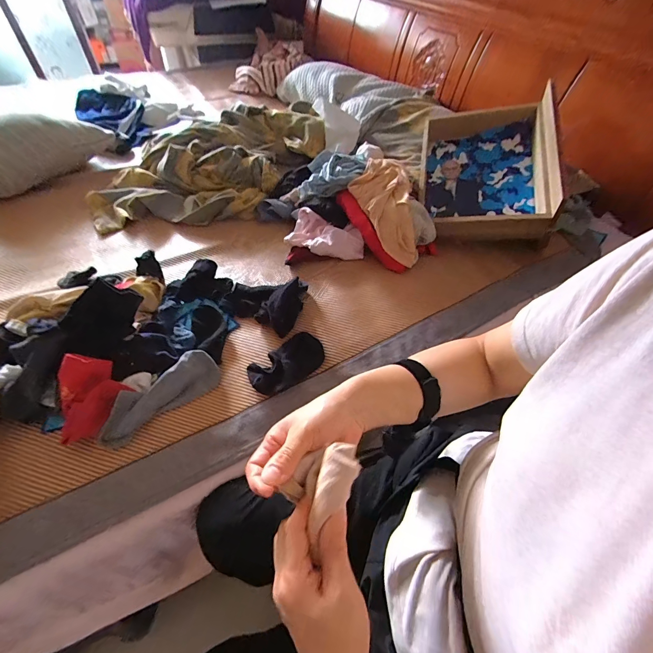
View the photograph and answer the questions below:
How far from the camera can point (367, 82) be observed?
47.67 inches

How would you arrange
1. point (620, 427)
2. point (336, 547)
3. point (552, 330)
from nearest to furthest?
point (620, 427) → point (336, 547) → point (552, 330)

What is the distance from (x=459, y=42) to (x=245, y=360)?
4.043ft

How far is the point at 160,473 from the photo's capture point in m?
0.500

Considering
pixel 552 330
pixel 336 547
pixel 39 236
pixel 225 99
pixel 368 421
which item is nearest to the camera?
pixel 336 547

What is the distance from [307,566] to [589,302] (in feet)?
1.020

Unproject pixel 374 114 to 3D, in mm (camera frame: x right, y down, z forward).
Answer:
(156, -695, 1086)

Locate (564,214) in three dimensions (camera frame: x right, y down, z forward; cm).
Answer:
(61.4, -28.9, 85.8)

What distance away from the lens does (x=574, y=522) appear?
0.219m

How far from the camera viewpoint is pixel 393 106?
1.109 m

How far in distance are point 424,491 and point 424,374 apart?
14.5 centimetres

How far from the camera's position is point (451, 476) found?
385 millimetres

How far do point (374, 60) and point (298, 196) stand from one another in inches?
71.49

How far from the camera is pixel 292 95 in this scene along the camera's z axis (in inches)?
52.74

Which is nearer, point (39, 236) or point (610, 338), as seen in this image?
point (610, 338)

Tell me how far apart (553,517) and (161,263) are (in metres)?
0.813

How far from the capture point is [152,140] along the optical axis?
3.310 ft

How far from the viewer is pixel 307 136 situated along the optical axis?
3.402ft

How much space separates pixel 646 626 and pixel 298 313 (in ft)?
1.860

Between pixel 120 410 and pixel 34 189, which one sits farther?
pixel 34 189

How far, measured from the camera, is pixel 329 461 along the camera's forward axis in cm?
28.3

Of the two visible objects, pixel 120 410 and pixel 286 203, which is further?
pixel 286 203

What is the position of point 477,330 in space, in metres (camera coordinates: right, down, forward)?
(0.308, 0.008, 0.677)
